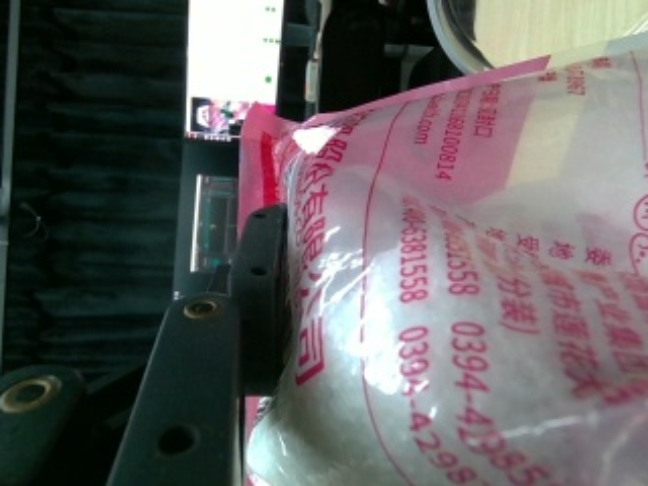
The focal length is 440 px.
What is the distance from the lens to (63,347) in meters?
2.196

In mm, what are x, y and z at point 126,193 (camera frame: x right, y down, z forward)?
(-995, -249, 2180)

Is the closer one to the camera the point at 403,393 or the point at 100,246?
the point at 403,393

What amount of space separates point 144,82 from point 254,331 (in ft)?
7.904

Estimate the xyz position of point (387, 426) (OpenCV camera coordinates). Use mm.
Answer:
(10, 28, 67)

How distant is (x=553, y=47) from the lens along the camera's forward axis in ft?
1.237

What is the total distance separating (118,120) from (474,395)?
7.971 ft

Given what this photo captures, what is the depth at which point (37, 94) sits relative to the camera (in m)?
2.124

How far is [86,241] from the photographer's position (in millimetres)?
2178

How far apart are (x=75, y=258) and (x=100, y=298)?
237 millimetres

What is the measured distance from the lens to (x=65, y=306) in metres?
2.187

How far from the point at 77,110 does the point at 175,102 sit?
0.482m

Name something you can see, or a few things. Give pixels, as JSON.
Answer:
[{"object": "bag", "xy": [511, 304]}]

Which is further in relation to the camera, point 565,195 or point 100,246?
point 100,246

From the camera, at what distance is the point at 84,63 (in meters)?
2.141

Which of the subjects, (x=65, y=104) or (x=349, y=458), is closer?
(x=349, y=458)

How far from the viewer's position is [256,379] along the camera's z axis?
0.079 meters

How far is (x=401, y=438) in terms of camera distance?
6.5cm
